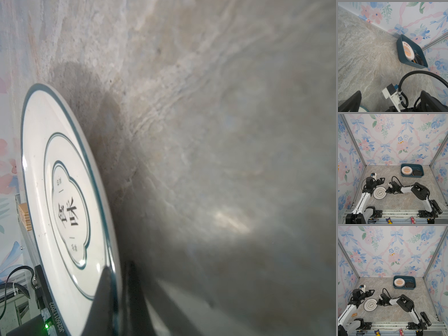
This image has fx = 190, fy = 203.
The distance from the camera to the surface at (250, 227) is 0.058 m.
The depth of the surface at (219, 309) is 0.068 m.
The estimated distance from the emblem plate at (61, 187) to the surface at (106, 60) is 0.095 m.
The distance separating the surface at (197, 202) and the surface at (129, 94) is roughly 0.047 m.
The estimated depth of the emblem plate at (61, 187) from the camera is 0.133 m.
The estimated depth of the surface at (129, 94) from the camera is 0.078 m.
